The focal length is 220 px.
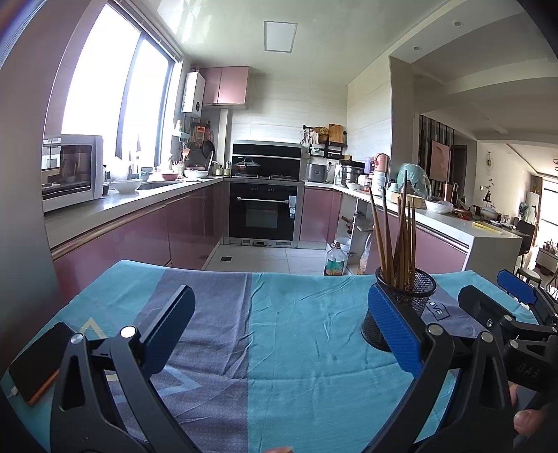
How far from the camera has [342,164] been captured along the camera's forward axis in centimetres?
212.5

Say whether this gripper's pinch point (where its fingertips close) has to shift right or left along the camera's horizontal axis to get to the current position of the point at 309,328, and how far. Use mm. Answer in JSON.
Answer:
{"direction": "right", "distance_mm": 40}

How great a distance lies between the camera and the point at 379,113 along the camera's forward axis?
1.743 meters

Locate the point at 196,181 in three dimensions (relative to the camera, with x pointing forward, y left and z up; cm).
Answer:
(153.2, 64.7, 33.8)

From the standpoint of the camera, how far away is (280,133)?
2668 millimetres

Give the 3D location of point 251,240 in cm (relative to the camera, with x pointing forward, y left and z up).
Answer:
(246.0, 34.0, -17.3)

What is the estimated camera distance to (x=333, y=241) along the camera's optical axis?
91.77 inches

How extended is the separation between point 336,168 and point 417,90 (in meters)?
1.737

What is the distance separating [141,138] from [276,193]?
1522mm

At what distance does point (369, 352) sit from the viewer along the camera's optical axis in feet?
0.745

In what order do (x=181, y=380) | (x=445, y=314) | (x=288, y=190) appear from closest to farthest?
(x=181, y=380)
(x=445, y=314)
(x=288, y=190)

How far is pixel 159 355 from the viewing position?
0.063 meters

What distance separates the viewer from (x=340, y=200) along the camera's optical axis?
216.1 cm

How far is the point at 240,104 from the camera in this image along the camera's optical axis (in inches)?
91.70

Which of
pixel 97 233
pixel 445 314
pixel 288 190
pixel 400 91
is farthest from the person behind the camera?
pixel 288 190

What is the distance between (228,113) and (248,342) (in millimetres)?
2856

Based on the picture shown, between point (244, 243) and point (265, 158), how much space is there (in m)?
1.064

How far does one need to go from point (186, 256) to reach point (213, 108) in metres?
2.062

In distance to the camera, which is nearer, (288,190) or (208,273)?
(208,273)

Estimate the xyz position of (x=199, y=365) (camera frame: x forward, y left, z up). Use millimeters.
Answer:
(190, 92, -157)

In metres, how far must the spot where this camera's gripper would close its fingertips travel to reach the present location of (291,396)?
0.143

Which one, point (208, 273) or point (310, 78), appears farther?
point (310, 78)

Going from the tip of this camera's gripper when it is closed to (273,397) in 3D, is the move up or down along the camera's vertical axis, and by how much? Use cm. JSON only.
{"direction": "down", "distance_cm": 13.7}

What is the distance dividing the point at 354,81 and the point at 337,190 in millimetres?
1585

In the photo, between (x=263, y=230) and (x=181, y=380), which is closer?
(x=181, y=380)

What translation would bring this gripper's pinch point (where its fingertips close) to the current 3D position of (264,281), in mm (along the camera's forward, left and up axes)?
(246, 30, -67)

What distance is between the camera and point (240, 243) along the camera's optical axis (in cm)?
245.6
